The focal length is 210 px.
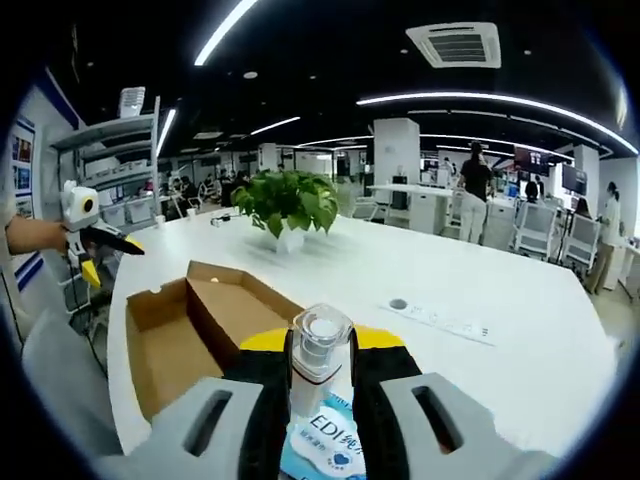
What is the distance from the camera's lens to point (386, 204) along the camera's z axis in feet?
15.118

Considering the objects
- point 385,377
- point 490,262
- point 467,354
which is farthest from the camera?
point 490,262

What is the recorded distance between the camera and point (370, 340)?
89mm

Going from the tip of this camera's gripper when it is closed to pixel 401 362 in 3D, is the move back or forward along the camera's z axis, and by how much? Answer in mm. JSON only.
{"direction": "back", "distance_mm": 59}

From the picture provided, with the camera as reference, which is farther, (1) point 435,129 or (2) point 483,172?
(1) point 435,129

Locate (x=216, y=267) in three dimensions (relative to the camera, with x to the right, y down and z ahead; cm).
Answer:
(-24.1, 7.2, 44.1)

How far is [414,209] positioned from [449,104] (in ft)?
9.865

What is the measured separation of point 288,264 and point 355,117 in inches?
225.20

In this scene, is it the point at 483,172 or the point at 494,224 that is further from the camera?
the point at 494,224

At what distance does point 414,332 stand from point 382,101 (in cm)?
498.9

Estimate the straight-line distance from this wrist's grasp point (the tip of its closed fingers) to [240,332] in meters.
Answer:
0.198

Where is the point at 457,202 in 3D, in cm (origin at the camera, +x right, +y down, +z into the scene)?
(183.4, -45.4, 238.6)

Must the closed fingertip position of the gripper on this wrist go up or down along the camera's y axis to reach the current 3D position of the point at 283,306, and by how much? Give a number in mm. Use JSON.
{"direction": "down", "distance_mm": 81}

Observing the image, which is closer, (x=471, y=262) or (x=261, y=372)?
(x=261, y=372)

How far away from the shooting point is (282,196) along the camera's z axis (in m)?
0.631

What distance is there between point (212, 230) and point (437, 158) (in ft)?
21.403

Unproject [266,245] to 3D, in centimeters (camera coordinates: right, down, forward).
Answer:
(-21.6, 3.7, 81.6)

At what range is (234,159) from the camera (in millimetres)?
5667

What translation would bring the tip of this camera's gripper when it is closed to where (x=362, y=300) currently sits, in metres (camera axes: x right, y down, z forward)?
(0.083, 0.091, 0.331)

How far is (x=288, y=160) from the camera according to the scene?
5.665 m

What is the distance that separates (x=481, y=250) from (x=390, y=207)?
13.582ft

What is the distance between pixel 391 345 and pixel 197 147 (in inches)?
278.04

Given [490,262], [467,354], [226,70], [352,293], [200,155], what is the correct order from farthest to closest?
[200,155] > [226,70] > [490,262] > [352,293] > [467,354]

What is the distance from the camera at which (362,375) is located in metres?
0.064

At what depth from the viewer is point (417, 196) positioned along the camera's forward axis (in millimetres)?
2826

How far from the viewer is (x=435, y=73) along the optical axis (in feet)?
7.420

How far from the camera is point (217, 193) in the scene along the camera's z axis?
543.2cm
